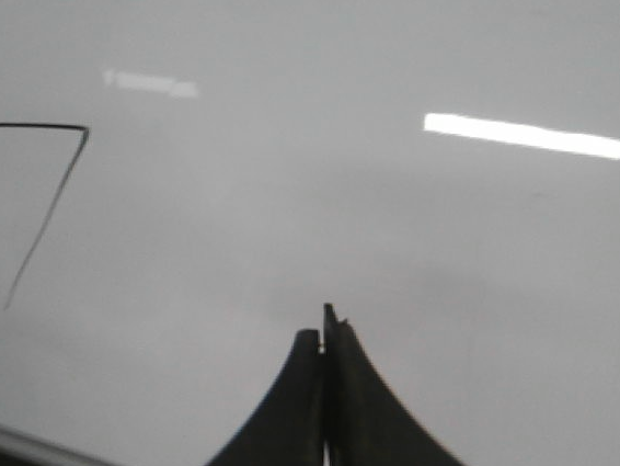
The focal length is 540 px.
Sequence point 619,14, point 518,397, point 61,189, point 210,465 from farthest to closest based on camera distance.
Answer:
point 61,189, point 518,397, point 619,14, point 210,465

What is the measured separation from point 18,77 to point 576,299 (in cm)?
41.5

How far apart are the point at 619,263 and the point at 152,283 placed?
305mm

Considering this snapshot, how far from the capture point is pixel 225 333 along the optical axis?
386 millimetres

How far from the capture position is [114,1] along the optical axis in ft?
1.24

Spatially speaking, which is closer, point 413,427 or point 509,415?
point 413,427

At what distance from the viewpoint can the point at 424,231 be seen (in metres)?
0.34

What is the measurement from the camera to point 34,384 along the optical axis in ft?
1.45

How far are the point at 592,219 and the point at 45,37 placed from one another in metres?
0.39

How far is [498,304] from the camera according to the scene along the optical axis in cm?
33.0

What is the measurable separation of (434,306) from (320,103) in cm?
14.8

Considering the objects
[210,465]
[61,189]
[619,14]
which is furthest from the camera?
[61,189]

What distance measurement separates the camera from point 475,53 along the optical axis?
1.028ft

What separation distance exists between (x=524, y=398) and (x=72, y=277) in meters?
0.33

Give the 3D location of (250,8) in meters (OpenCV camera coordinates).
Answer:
(-0.039, -0.145, 0.348)

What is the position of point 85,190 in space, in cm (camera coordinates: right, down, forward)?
(-16.6, -3.2, 40.3)

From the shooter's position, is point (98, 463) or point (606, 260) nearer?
point (606, 260)

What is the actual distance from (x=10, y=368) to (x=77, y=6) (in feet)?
0.94

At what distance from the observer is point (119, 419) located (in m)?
0.42

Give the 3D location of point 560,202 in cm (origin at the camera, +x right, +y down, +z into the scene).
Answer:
(14.5, -1.8, 31.3)

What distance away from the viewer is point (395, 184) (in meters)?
0.34

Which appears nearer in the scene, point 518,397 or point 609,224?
point 609,224

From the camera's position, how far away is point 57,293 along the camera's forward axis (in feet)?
1.39
